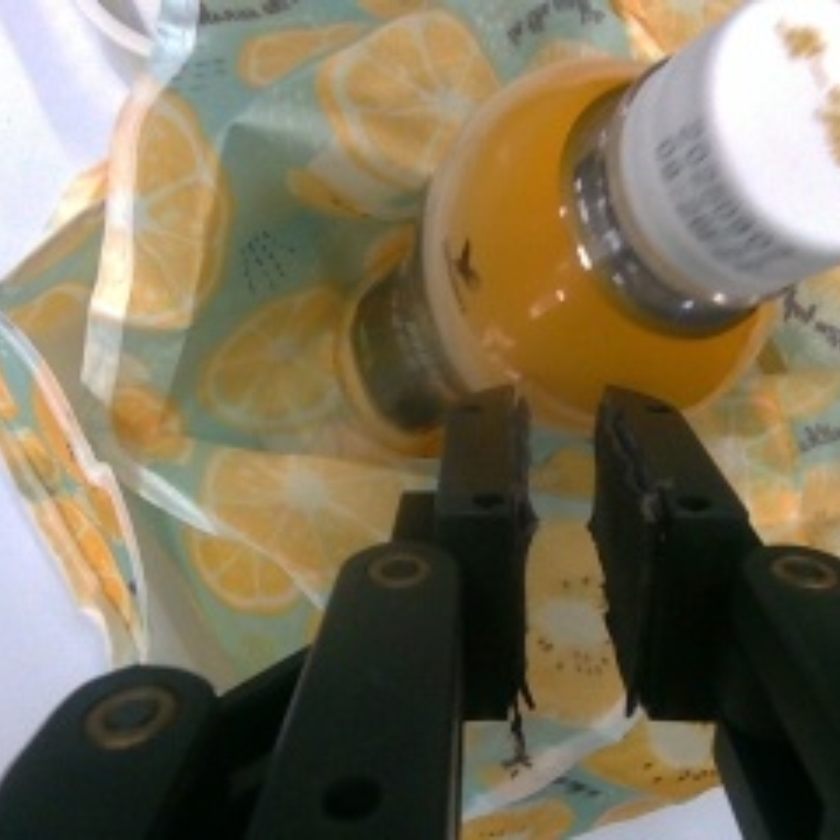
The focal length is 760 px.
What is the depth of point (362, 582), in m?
0.071
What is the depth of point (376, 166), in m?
0.147
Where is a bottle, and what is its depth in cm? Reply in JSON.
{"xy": [638, 201], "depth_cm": 7.2}
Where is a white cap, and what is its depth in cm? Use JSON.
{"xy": [768, 162], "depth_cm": 7.7}
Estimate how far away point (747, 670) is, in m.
0.072
